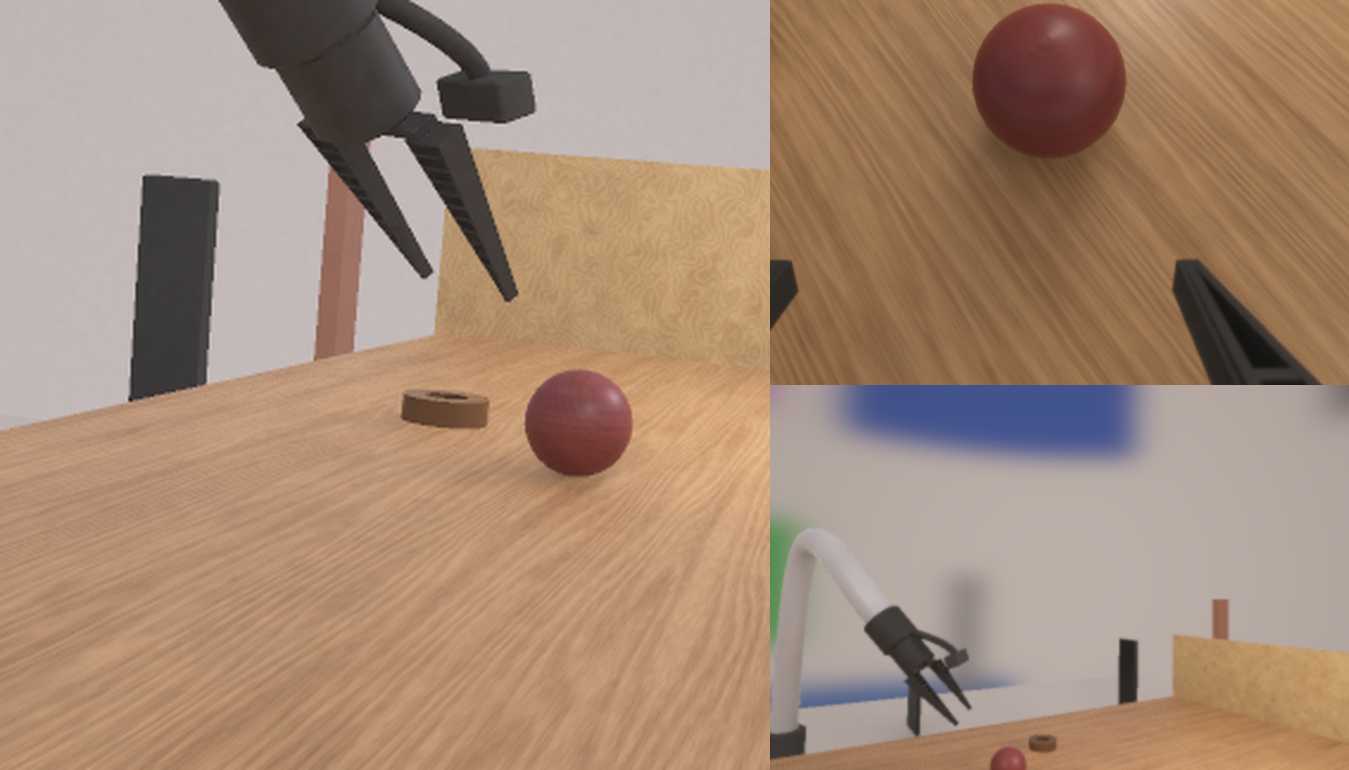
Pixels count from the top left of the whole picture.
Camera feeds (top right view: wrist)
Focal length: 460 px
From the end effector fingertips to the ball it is 9cm.
